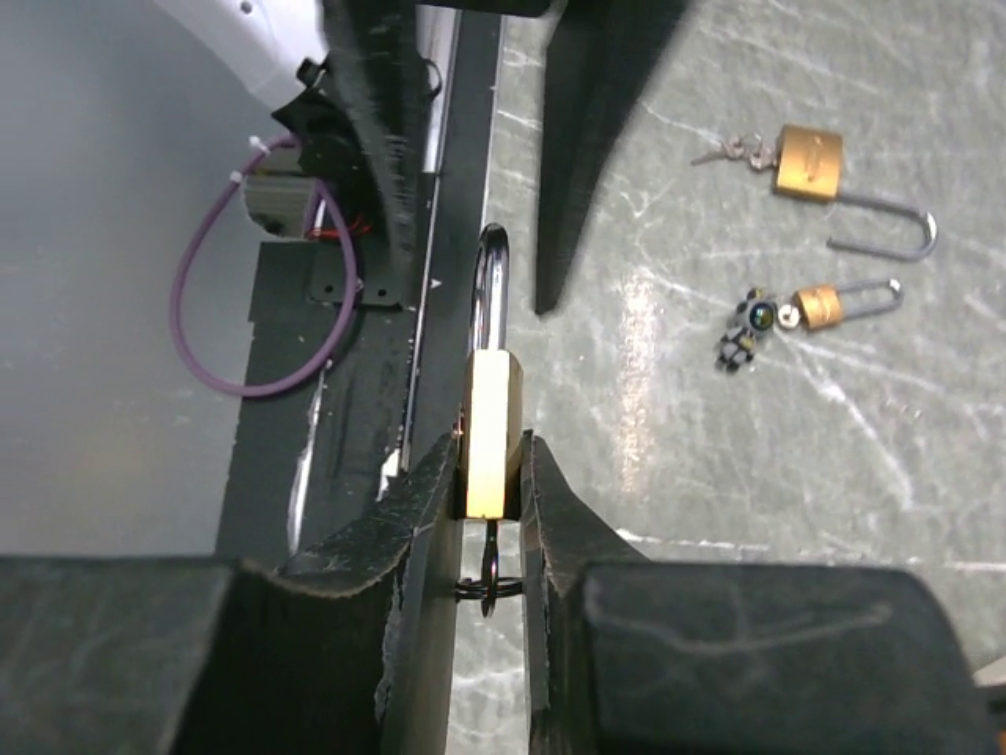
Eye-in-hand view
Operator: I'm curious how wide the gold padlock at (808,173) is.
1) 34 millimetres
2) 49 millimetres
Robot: 2)
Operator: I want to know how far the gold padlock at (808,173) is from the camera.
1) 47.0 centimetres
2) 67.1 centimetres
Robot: 1)
